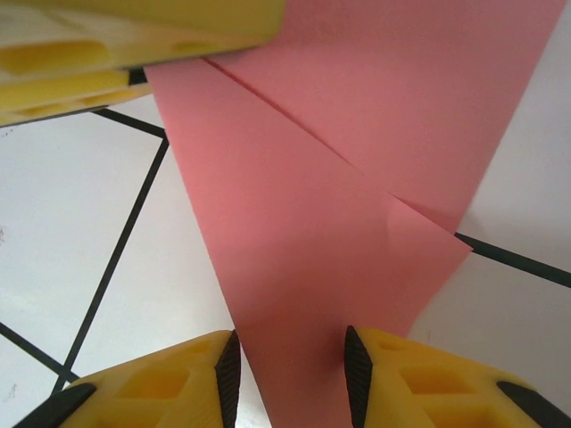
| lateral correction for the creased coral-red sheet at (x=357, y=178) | right |
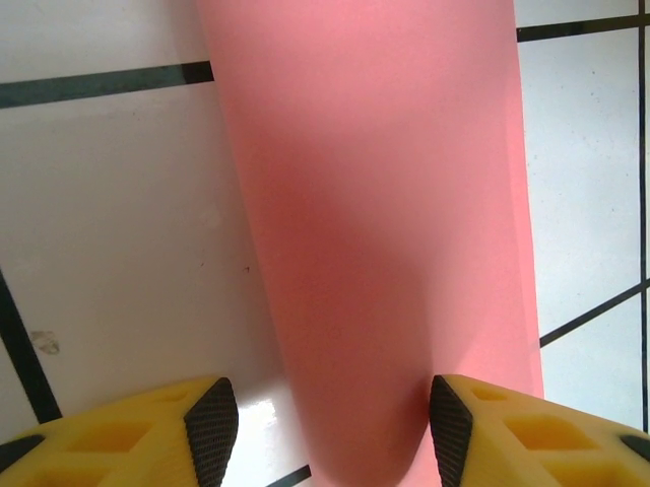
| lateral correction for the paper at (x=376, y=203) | right |
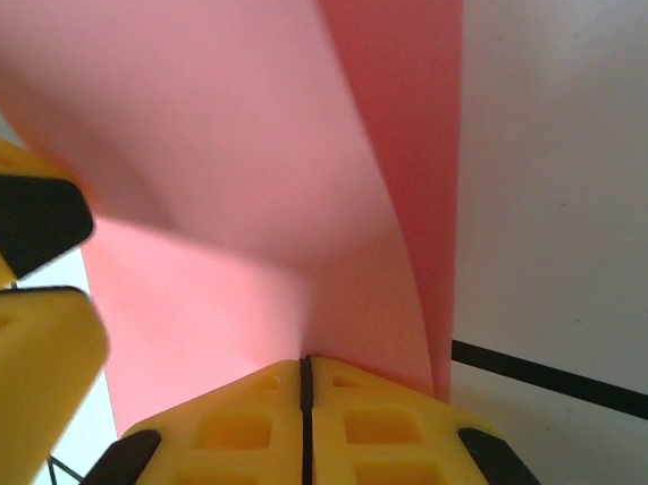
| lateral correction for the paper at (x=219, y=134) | left |
